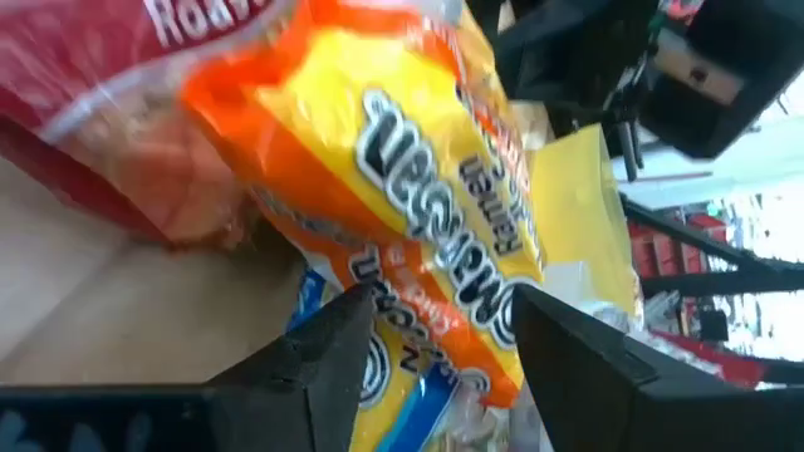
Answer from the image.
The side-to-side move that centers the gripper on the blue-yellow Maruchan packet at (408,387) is 0.4 in left.
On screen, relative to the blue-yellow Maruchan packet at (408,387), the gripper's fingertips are higher.
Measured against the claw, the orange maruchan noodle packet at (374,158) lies left.
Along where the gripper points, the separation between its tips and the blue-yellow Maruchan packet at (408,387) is 0.3 in.
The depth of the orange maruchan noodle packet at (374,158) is 3.0 in.
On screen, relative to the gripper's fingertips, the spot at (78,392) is lower.
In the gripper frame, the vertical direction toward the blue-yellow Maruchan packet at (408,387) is down.
